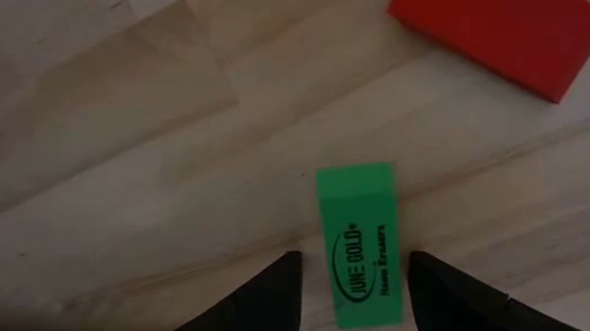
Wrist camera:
need to line up on the green eraser, how much each way
Reply in plain English.
Shift 0.1 cm to the left and 1.1 cm up.

What's the distance to the green eraser from the camera position? Reply in plain English.
Looks like 10.1 cm.

